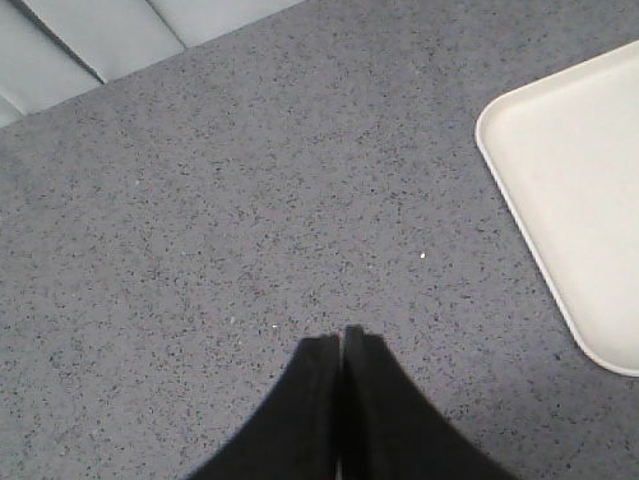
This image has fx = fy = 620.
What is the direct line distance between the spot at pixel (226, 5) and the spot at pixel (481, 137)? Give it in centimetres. About 28.9cm.
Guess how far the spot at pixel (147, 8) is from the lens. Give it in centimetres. 56.7cm.
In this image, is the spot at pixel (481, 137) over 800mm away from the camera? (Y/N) N.
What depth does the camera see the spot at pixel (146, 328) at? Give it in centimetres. Close to 47.2cm.
